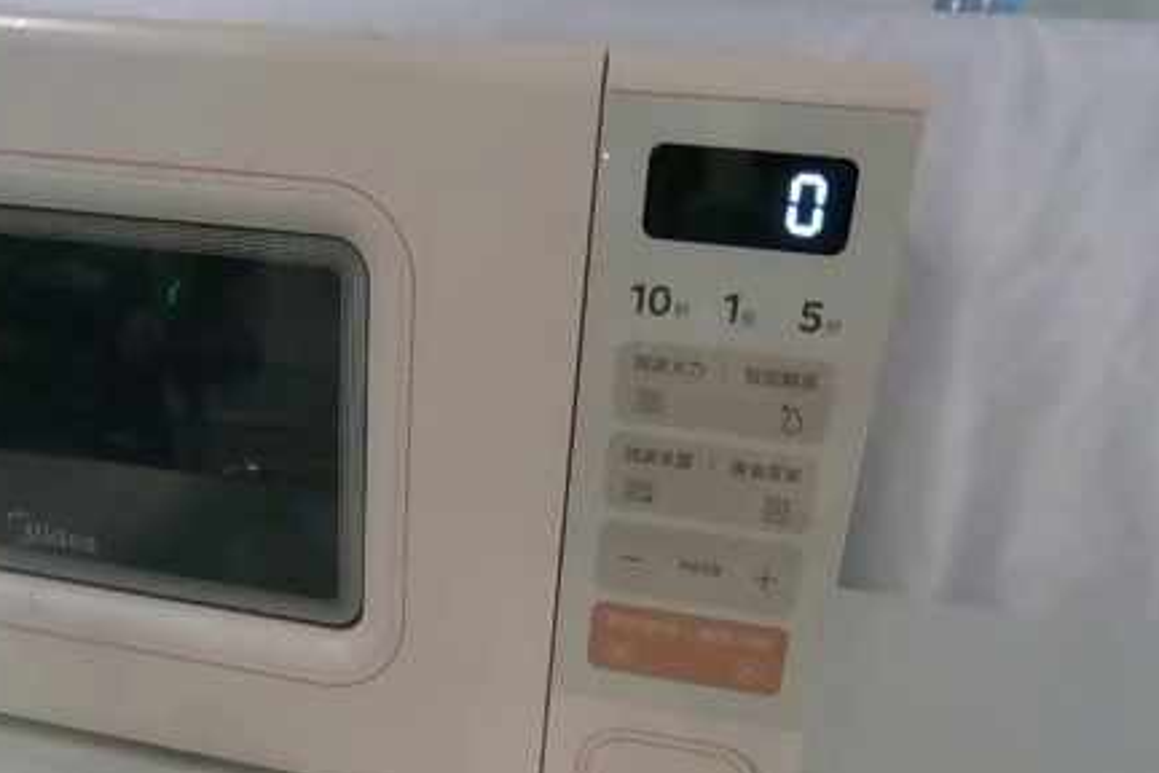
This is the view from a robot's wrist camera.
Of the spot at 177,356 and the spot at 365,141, the spot at 177,356 is lower.
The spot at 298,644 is 6.5 centimeters above the work surface.
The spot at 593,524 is 12.4 centimeters above the work surface.
